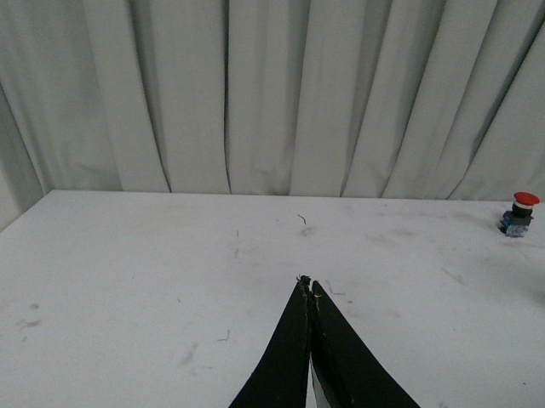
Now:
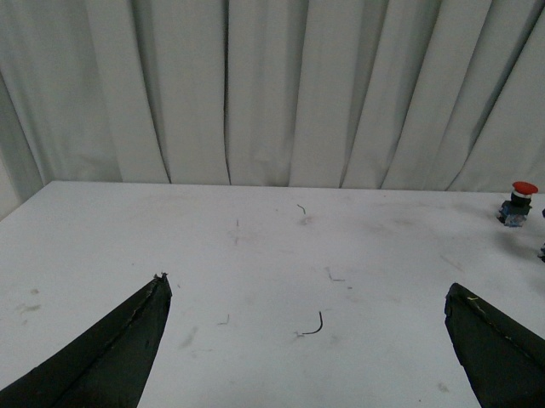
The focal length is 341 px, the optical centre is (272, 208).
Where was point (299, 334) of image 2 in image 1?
hidden
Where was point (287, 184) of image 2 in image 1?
[287, 193]
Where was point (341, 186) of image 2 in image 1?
[341, 195]
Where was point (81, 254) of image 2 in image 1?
[81, 267]
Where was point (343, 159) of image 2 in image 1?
[344, 168]
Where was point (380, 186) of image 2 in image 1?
[381, 195]
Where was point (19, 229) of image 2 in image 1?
[19, 241]
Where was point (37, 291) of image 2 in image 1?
[36, 306]
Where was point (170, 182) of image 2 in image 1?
[170, 191]
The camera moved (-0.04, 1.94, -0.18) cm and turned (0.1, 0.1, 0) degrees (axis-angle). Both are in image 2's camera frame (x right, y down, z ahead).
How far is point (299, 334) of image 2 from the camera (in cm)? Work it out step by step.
Same point in image 1: hidden, so can't triangulate
Depth by eye ≈ 39.0 cm
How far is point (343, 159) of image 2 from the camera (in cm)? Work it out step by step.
Same point in image 1: (344, 168)
Lens distortion: small
With the camera's turn undone = (344, 168) rotated by (-0.1, -0.1, 0) degrees = (343, 169)
Disparity in y = 169 - 159 = 10 px
Pixels from centre = 169 - 208 = -39 px
Depth = (focal length · move down - pixels from centre · move ahead) / disparity = (341 · 1.94 - (-39) · (-0.18)) / 10 = (661.54 - 7.02) / 10 = 654.52 / 10 = 65.5 cm
